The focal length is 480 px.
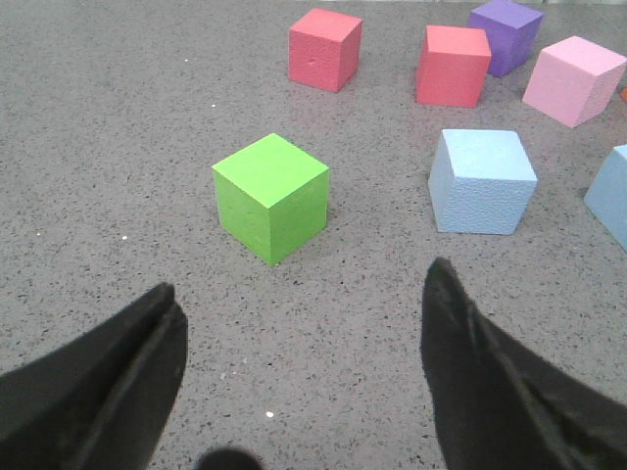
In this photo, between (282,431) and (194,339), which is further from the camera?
(194,339)

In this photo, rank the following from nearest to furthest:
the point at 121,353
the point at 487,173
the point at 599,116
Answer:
1. the point at 121,353
2. the point at 487,173
3. the point at 599,116

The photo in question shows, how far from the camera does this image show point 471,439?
89 millimetres

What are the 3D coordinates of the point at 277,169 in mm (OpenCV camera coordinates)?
(-26, -31, 338)

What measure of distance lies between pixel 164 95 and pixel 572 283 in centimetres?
42.2

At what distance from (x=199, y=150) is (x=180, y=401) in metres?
0.240

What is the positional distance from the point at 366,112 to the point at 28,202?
0.322 metres

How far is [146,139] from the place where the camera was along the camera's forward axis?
1.508 feet

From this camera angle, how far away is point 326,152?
0.452 metres

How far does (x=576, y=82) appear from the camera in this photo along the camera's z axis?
467 millimetres

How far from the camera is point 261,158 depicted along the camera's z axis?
0.347 metres

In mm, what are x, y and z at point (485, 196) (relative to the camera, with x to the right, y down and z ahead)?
(126, -12, 355)

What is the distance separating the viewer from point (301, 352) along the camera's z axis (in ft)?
1.005

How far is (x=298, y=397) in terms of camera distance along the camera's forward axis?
286 millimetres

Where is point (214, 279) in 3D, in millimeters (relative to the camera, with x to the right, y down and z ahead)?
(-72, 48, 345)

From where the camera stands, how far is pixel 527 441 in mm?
72

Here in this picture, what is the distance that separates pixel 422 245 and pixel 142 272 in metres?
0.211

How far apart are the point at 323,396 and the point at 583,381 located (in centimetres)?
16.1

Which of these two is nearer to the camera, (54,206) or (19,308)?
(19,308)

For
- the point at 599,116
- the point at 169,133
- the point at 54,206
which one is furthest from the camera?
the point at 599,116

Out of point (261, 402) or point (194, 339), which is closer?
point (261, 402)

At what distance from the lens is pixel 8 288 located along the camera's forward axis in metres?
0.335

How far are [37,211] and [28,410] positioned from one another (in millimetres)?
375
